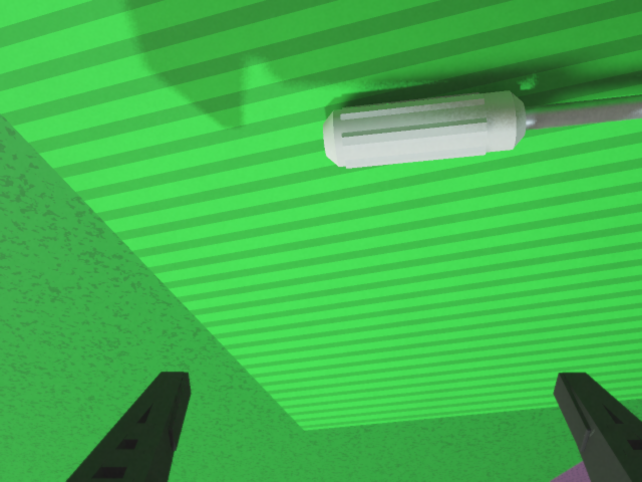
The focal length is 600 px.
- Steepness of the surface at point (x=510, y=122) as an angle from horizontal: 41 deg
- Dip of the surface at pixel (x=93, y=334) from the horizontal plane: 0 deg
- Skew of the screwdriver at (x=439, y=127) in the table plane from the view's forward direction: 81 deg
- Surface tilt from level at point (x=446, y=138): 6 deg
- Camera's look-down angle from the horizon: 36 deg
